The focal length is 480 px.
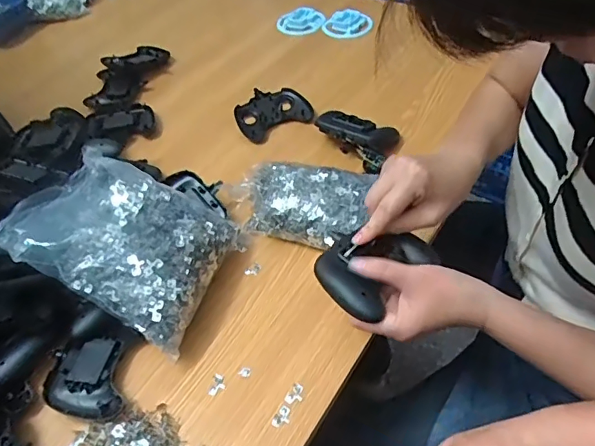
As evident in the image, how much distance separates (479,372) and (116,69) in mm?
805

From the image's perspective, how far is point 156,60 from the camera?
92.8 cm

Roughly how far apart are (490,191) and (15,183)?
4.490 ft

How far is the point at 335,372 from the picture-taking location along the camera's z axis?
20.27 inches

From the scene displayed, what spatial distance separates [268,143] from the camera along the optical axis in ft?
2.507

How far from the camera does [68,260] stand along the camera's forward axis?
523mm

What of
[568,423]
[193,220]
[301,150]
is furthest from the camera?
[301,150]

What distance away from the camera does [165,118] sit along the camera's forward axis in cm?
83.4

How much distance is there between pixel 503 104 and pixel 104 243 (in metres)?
0.465

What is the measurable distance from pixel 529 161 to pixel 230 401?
1.341ft

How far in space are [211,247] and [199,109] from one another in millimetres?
352

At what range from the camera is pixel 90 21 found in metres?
1.103

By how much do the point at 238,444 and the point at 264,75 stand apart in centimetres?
58.4

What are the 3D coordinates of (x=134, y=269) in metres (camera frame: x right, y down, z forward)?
(-0.170, 0.048, 0.504)

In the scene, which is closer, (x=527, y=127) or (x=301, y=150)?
(x=527, y=127)

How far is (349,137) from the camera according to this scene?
69.7 centimetres

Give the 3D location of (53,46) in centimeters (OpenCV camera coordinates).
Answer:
(-53.9, -39.0, 106.9)

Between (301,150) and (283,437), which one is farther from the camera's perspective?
(301,150)

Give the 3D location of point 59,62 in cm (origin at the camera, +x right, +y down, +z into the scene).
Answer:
(-51.6, -34.8, 104.7)

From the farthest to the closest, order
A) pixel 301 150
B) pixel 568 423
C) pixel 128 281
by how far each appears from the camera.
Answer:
pixel 301 150 → pixel 128 281 → pixel 568 423

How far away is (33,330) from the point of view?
0.526 meters

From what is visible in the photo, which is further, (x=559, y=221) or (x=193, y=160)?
(x=193, y=160)

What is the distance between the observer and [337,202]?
1.953 feet
